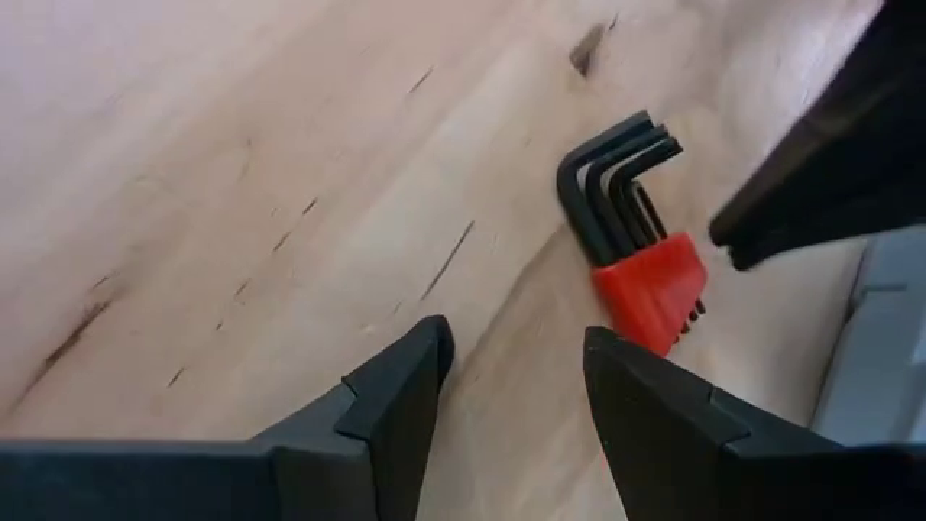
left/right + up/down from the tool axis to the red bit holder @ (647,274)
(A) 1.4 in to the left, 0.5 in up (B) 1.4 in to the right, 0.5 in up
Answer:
B
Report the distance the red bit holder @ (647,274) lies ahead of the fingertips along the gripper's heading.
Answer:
0.5 in
